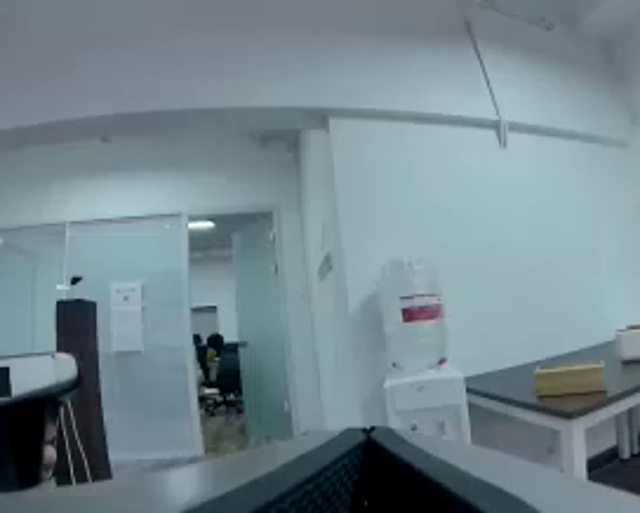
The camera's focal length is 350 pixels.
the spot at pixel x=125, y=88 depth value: 159 cm
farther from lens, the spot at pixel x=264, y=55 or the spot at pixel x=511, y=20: the spot at pixel x=511, y=20
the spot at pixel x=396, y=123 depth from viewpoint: 178 cm
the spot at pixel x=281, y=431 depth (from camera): 333 cm
